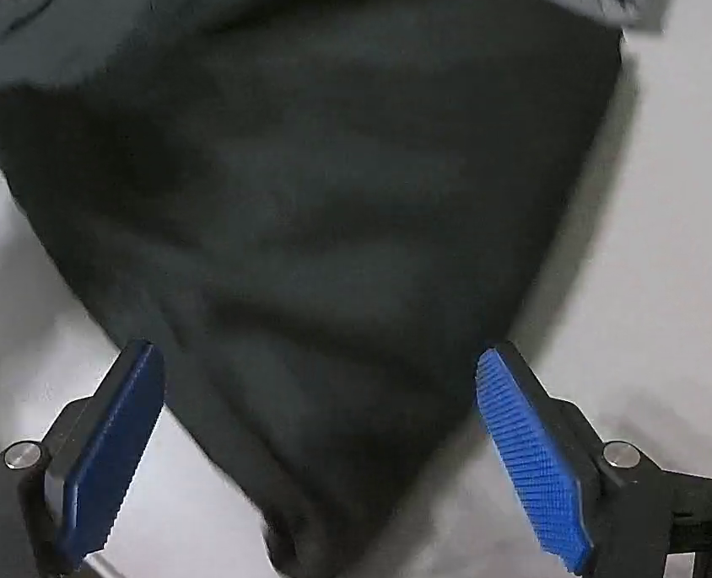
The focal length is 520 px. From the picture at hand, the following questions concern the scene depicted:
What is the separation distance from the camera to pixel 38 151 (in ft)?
0.746

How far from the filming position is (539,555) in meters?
0.170

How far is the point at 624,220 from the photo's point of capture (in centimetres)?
23.3

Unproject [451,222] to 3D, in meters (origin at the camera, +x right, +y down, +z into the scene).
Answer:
(0.036, -0.025, 0.193)

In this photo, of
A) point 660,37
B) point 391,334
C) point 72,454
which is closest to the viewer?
point 72,454

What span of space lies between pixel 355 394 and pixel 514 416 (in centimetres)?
7.8

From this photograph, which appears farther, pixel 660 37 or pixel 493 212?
pixel 660 37

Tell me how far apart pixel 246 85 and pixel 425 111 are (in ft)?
0.282

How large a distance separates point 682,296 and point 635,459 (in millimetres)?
178

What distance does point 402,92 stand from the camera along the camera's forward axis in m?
0.218

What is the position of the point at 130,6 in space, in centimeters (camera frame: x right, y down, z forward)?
(-16.6, -20.6, 31.4)

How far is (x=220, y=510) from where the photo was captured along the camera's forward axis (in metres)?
0.186

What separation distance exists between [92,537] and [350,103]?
0.647ft

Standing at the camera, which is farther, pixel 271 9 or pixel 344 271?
pixel 271 9

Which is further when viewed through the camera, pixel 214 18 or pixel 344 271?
pixel 214 18

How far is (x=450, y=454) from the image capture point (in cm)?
19.2

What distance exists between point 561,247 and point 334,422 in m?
0.136

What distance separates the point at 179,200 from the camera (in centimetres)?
20.8

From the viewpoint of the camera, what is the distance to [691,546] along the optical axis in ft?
0.211

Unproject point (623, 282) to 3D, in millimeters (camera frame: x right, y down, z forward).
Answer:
(125, 1, 218)

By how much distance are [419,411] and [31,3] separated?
45.5 centimetres

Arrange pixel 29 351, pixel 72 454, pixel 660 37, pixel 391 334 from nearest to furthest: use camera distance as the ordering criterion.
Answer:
pixel 72 454 → pixel 391 334 → pixel 29 351 → pixel 660 37

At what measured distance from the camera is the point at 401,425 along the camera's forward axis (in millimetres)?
169
